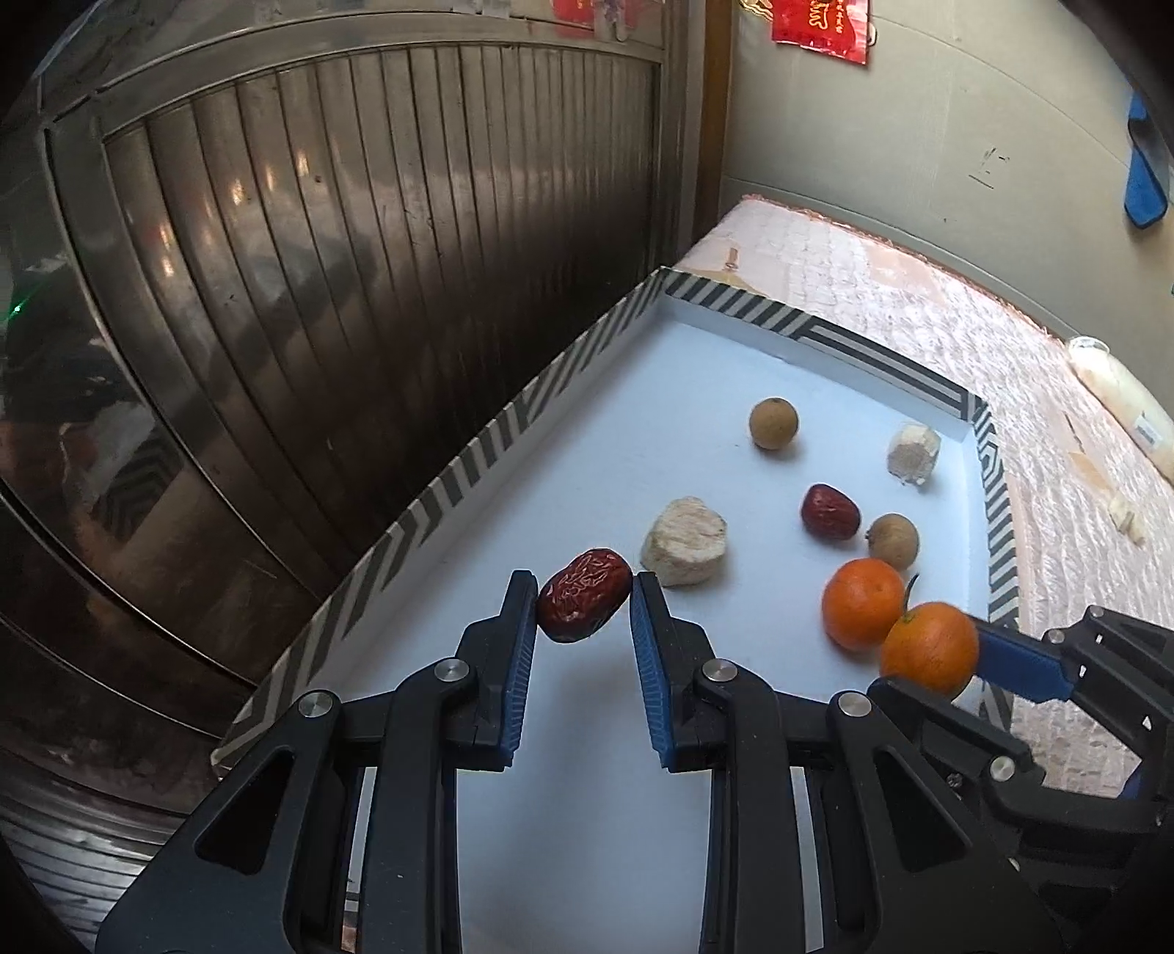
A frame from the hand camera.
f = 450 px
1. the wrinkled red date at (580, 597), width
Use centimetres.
It measures about 1.8 cm.
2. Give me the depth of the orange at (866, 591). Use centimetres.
I'd estimate 13.0 cm.
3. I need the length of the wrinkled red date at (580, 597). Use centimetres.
I'd put the wrinkled red date at (580, 597) at 2.8 cm.
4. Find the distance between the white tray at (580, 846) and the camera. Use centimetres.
About 10.6 cm from the camera.
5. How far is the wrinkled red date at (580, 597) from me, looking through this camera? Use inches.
Somewhere near 4.4 in.
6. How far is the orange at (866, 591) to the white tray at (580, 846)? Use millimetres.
That's roughly 126 mm.
